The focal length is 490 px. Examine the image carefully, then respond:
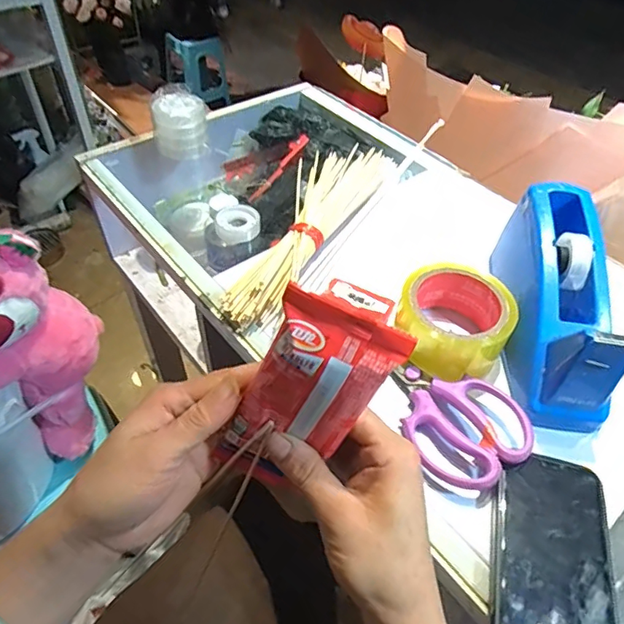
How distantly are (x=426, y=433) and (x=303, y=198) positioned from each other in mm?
313

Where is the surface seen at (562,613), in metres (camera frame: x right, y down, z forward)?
(0.159, 0.192, 0.312)

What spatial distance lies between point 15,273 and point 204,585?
36.9cm

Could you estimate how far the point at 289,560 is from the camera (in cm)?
63.0

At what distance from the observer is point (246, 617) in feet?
1.56

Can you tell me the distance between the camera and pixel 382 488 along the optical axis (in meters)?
0.25

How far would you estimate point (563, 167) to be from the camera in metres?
0.85

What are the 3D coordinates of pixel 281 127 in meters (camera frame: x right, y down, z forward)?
(-0.046, -0.280, 0.742)

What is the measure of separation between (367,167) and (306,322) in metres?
0.45

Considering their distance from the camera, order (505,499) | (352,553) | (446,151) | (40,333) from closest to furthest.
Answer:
(352,553) < (505,499) < (40,333) < (446,151)

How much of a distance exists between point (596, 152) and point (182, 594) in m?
0.90

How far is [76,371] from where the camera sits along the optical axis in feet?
2.00

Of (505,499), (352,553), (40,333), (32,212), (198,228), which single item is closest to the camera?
(352,553)

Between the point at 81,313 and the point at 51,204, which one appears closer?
the point at 81,313

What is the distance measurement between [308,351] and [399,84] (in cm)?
85.2

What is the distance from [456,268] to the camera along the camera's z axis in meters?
0.46

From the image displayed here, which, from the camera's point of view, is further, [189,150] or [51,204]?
[51,204]

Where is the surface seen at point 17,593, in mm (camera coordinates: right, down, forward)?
(-154, 147, 256)

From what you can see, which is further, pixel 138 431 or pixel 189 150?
pixel 189 150

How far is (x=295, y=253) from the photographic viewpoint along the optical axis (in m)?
0.50

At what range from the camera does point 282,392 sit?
9.82 inches

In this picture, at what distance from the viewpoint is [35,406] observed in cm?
59.4

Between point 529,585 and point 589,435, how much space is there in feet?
0.48
